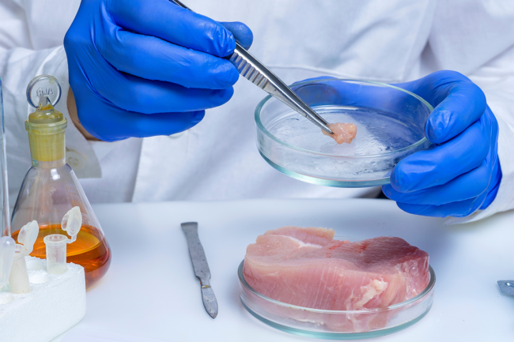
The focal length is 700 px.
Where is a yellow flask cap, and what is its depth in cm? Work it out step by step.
Pixel: (45, 120)
Edge pixels: (42, 75), (48, 160)
Size in pixels = sqrt((48 - 42)^2 + (160 - 75)^2) = 85 px
True size: about 5.3 cm
Depth = focal length * true size / size in pixels = 700 * 5.3 / 85 = 43.6 cm
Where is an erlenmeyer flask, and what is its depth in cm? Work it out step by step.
Pixel: (55, 186)
Edge pixels: (30, 83), (87, 287)
Size in pixels = sqrt((87 - 30)^2 + (287 - 83)^2) = 212 px
True size: about 13.9 cm
Depth = focal length * true size / size in pixels = 700 * 13.9 / 212 = 45.9 cm
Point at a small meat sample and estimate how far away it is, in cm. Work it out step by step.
Pixel: (335, 274)
Edge pixels: (245, 263), (427, 283)
Size in pixels = sqrt((427 - 245)^2 + (283 - 263)^2) = 183 px
True size: about 11.9 cm
Depth = focal length * true size / size in pixels = 700 * 11.9 / 183 = 45.5 cm
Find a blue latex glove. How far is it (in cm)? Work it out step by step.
Pixel: (451, 152)
Edge pixels: (439, 216), (462, 76)
Size in pixels = sqrt((462 - 439)^2 + (216 - 76)^2) = 142 px
True size: about 9.8 cm
Depth = focal length * true size / size in pixels = 700 * 9.8 / 142 = 48.3 cm
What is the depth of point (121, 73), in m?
0.504
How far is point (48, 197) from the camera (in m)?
0.460
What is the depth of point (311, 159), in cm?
42.5
